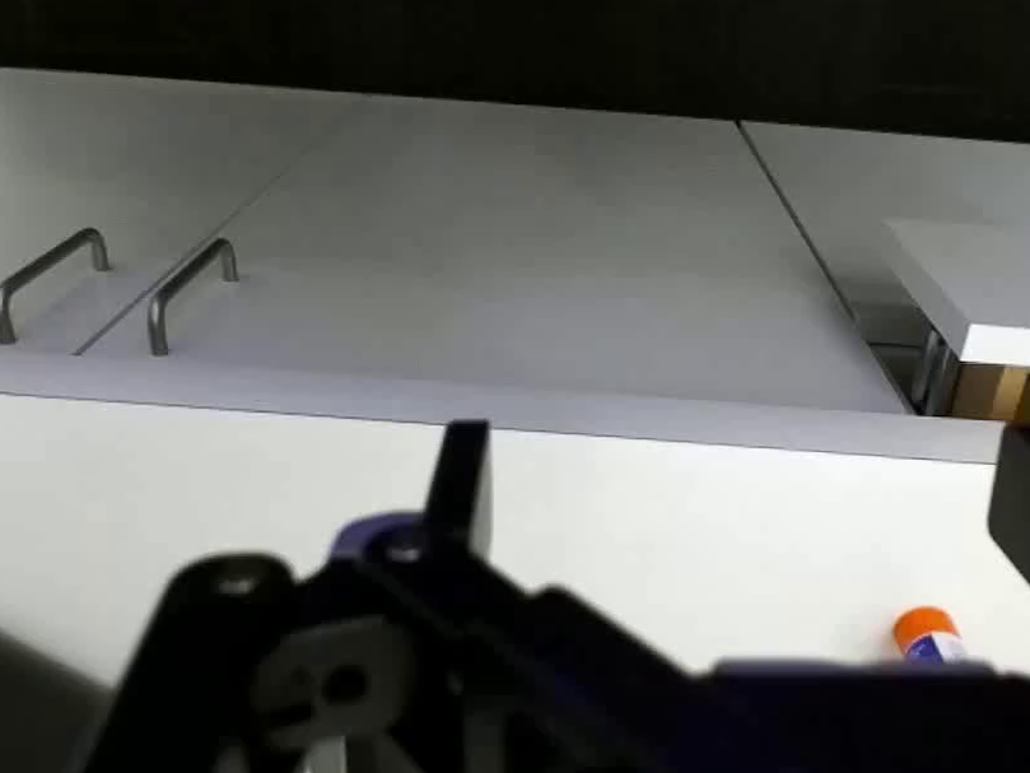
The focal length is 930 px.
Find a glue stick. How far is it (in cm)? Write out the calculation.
Pixel: (926, 631)
Edges: (894, 635), (959, 635)
Span in pixels = 959 - 894 = 65 px
Real span ≈ 2.8 cm
Distance = focal length * real span / span in pixels = 930 * 2.8 / 65 = 40.1 cm
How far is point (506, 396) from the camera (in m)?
0.415
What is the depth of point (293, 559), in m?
0.424
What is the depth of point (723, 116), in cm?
119.4
